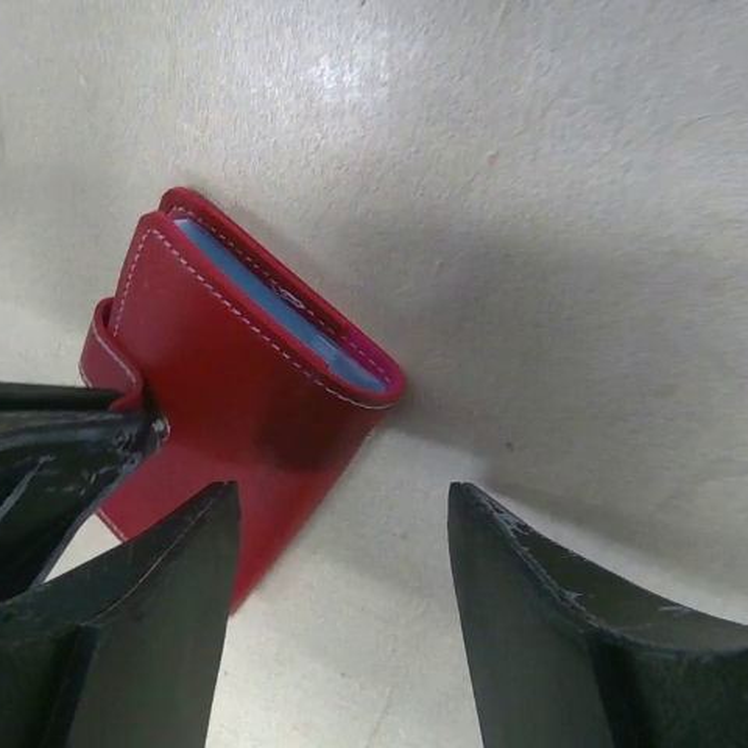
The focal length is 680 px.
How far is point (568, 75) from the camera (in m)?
0.117
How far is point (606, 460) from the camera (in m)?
0.139
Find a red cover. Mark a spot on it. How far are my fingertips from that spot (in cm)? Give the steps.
Where the fingertips would meet: at (340, 503), depth ≈ 14.8 cm
Red cover: at (270, 421), depth ≈ 16.1 cm
Forward = object depth - fingertip depth = 16.1 - 14.8 = 1.3 cm
Right of the fingertips ≈ -1.7 cm
Down from the fingertips ≈ -1.7 cm
Total distance = √(forward² + right² + down²) = √(1.3² + (-1.7)² + (-1.7)²) = 2.7 cm
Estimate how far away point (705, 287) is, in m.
0.118
